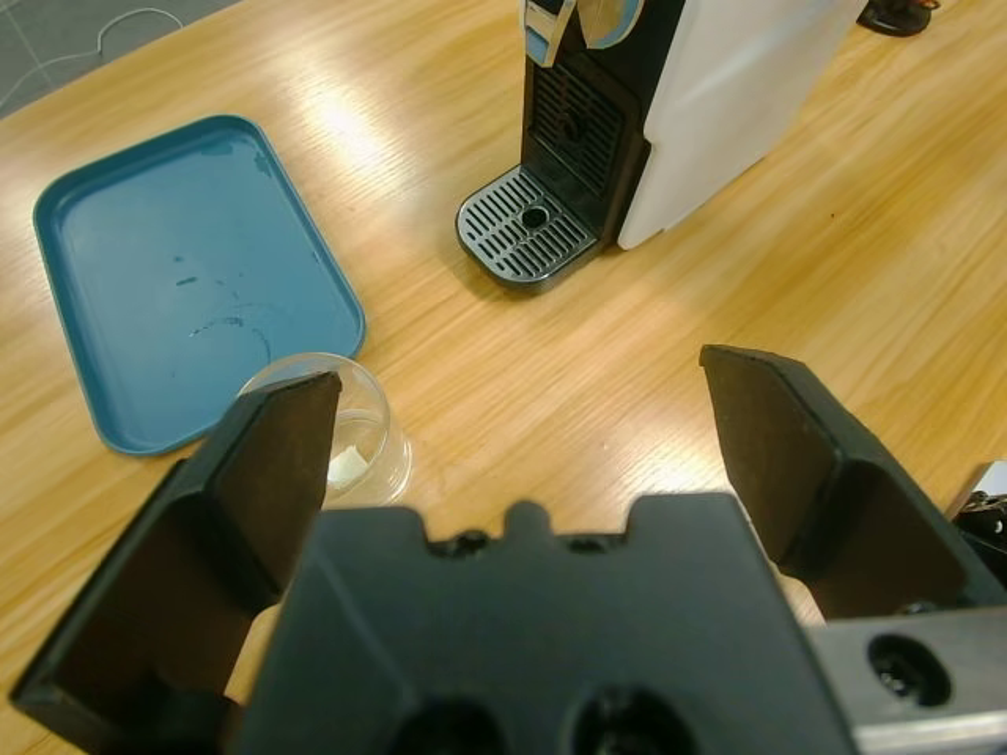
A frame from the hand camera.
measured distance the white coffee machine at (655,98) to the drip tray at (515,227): 4.8 inches
